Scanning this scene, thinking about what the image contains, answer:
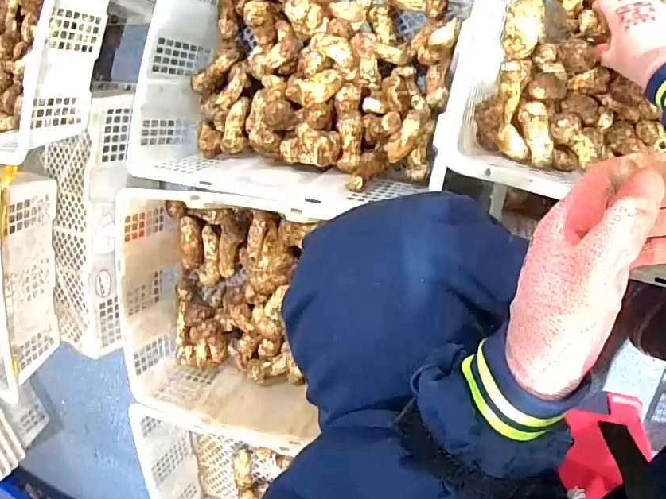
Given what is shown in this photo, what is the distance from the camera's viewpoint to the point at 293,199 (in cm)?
62.7

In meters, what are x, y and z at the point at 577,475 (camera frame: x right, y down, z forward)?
(0.290, 0.290, 0.512)

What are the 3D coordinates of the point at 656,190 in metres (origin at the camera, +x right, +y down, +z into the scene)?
(0.147, -0.031, 0.191)

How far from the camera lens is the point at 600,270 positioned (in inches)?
7.59

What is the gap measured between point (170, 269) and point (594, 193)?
0.77m

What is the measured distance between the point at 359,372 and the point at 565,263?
0.454 ft

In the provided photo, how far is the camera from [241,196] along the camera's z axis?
64.7 centimetres

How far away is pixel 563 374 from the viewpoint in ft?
0.69

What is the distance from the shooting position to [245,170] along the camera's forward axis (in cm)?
68.8

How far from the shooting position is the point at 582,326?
0.20 m

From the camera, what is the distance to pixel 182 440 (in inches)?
35.96

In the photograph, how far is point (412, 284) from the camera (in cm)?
27.7

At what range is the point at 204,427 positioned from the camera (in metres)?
0.74

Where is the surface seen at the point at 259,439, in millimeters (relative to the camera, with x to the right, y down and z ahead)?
(-129, 276, 710)

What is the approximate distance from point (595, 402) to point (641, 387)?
9.0 centimetres
